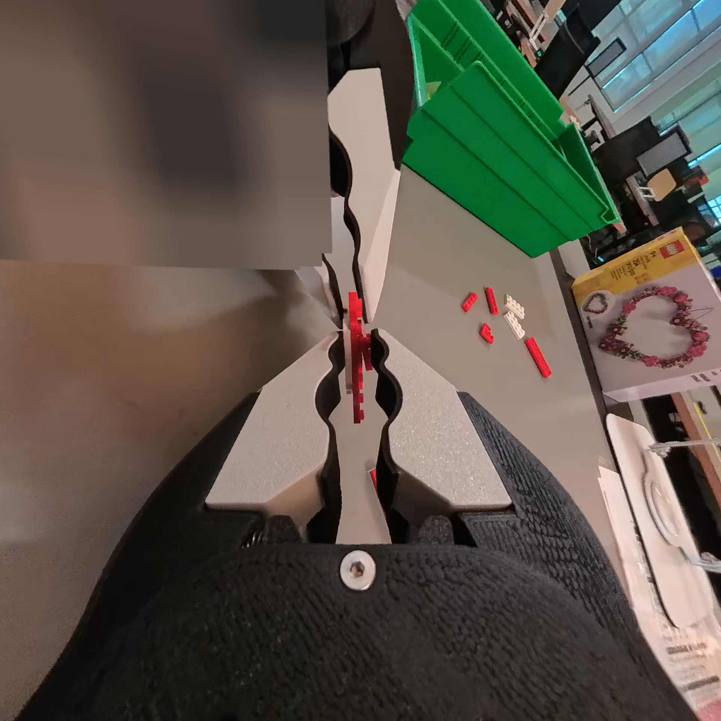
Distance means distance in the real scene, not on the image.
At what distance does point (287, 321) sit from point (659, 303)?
496 mm

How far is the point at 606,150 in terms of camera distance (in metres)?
3.240

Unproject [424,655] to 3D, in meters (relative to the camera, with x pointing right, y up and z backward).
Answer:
(0.009, -0.040, -0.041)

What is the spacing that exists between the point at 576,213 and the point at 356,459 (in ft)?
1.349

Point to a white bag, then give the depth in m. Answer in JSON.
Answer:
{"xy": [663, 546], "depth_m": 0.357}

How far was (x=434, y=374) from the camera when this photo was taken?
0.104 m

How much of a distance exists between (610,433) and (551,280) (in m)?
0.233

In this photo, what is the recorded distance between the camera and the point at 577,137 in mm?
449

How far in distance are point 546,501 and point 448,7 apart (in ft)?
1.760

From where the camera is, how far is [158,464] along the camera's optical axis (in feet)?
0.412

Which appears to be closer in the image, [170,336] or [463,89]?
[170,336]

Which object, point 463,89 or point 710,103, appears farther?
point 710,103

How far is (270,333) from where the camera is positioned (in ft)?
0.572

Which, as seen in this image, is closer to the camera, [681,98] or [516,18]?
[516,18]

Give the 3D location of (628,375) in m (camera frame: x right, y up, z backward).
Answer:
(0.363, -0.020, -0.409)

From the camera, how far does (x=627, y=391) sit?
0.418 meters

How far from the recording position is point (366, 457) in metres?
0.181

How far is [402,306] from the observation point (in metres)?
0.248
